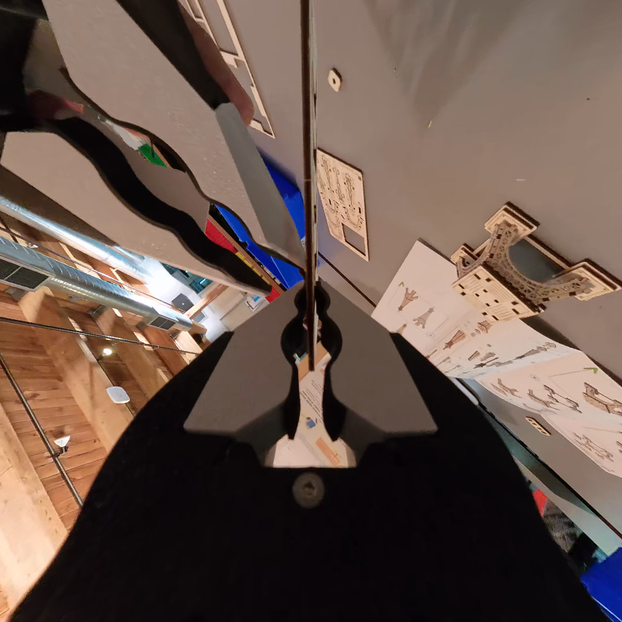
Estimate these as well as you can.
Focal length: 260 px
Input: Would you say the spot at x=2, y=339 is behind the spot at x=491, y=333, depth-wise, from the camera's view? True or false?
Output: True.
Input: I'd like to know the distance between the spot at x=2, y=339 and the spot at x=157, y=9. Report lengths in centimetres. A rough figure will do.
Output: 475 cm.
Input: distance camera the spot at x=349, y=359
Report lengths in centimetres. A rough figure will do.
Output: 9 cm.
Input: Say the depth of the spot at x=157, y=9. Report lengths in centimetres. A rough figure will do.
Output: 6 cm.
Input: From where the camera stands, is the spot at x=45, y=359 or the spot at x=122, y=183 closer?
Output: The spot at x=122, y=183.
